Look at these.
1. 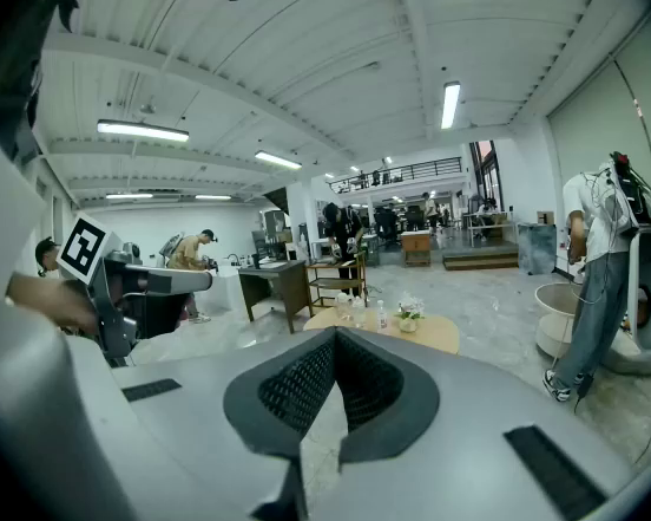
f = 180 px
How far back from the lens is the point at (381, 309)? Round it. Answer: 1.0 m.
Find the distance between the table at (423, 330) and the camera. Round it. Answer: 1.0 m.
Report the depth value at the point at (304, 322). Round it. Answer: 2.2 m.
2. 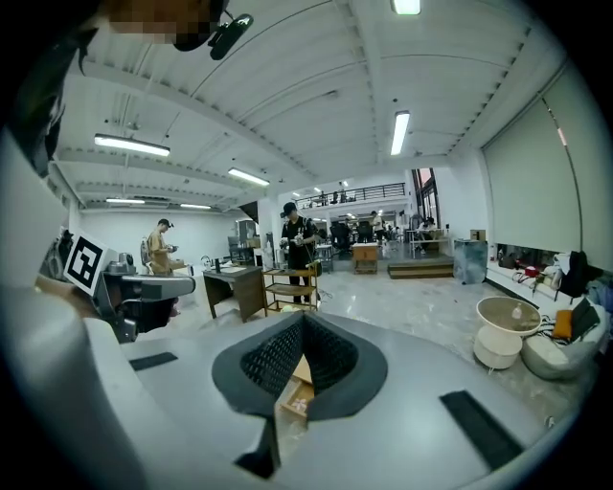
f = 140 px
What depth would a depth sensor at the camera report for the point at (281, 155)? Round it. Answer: 2.6 m.
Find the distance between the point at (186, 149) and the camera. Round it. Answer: 1.9 m.
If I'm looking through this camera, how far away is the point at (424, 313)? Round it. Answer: 1.5 m.
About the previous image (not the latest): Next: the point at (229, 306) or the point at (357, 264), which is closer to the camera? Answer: The point at (357, 264).
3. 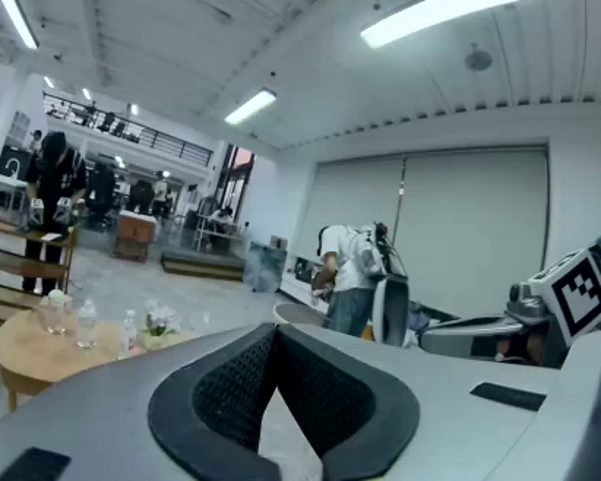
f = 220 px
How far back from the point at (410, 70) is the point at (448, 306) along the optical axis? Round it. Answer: 0.7 m.
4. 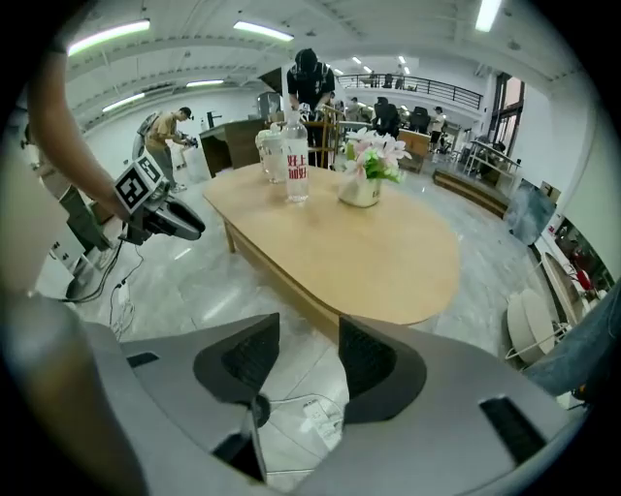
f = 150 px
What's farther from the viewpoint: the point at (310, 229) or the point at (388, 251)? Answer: The point at (310, 229).
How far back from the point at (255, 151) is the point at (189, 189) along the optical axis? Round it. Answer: 0.6 m.
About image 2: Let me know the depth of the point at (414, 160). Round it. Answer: 2.7 m.
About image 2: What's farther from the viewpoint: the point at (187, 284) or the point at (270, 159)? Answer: The point at (270, 159).
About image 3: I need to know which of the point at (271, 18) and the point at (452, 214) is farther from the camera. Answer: The point at (452, 214).
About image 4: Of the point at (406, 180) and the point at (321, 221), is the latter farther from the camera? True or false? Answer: False.
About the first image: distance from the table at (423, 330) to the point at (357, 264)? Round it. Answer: 1.1 m.
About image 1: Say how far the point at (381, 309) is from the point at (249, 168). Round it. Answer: 4.1 m.
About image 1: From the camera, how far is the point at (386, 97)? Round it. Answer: 1.8 m.
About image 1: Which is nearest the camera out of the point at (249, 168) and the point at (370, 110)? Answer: The point at (370, 110).
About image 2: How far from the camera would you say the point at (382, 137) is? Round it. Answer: 2.1 m.
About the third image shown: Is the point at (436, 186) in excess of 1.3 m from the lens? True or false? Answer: True.
